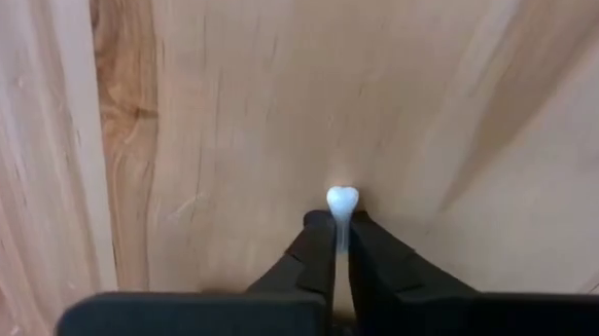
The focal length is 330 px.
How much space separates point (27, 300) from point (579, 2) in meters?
0.194

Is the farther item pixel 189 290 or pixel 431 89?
pixel 189 290

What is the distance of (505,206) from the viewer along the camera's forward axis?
3.97 inches

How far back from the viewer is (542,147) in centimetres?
9.0

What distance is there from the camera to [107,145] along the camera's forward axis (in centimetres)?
9.3

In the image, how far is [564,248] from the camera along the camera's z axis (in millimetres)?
110

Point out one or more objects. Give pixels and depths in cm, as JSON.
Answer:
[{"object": "small white trinket", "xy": [342, 199], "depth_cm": 9.7}]

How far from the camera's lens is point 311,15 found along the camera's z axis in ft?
0.244

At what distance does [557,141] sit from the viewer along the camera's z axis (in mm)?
89

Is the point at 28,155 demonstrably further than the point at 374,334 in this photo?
Yes

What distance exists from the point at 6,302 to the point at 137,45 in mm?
118

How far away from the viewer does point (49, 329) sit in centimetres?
13.7

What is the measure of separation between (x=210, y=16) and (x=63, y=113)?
0.048 metres

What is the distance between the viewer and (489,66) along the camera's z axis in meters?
0.079

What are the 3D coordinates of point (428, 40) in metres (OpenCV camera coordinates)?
(0.030, -0.030, 0.076)

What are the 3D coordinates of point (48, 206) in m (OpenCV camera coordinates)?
(-0.077, 0.012, 0.104)

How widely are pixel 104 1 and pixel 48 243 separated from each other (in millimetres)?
82

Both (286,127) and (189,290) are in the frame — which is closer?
(286,127)
